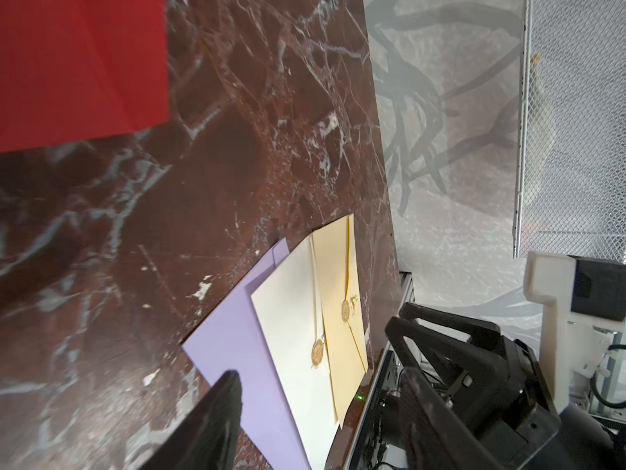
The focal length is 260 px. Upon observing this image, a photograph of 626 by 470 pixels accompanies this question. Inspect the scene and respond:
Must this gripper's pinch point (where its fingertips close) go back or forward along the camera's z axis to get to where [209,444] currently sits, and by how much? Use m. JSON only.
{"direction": "back", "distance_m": 0.019}

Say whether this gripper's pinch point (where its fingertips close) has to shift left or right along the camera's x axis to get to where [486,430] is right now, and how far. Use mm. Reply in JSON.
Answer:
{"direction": "right", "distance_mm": 104}

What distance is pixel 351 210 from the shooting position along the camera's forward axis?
365 millimetres

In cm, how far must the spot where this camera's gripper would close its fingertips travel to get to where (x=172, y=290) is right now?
10.5

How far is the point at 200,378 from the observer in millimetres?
170

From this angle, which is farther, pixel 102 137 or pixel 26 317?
pixel 102 137

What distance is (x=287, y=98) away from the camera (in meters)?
0.24

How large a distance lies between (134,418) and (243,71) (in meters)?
0.22

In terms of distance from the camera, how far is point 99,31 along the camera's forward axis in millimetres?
124

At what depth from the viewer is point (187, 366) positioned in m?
0.16

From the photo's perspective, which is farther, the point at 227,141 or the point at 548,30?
the point at 548,30

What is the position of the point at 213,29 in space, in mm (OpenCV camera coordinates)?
(-66, -129, 178)

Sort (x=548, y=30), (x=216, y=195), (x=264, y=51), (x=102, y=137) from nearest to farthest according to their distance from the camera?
1. (x=102, y=137)
2. (x=216, y=195)
3. (x=264, y=51)
4. (x=548, y=30)

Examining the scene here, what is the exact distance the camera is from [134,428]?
0.454 feet

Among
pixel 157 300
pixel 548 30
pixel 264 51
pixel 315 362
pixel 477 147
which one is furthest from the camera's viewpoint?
pixel 477 147

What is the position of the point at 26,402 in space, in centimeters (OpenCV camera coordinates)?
(-11.2, 6.1, 10.7)

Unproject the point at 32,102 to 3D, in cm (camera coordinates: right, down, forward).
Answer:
(-11.0, -4.9, 10.7)

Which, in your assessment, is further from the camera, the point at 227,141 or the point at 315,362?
the point at 315,362

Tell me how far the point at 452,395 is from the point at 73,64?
271mm

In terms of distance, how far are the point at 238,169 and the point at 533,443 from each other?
0.795 ft

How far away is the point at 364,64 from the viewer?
402 millimetres

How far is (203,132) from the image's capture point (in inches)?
6.75

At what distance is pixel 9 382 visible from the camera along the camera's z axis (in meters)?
0.10

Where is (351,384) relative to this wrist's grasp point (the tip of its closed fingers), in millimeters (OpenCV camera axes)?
(50, 136, 256)

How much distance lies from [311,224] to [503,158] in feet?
1.35

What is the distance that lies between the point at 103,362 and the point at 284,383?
14.5 centimetres
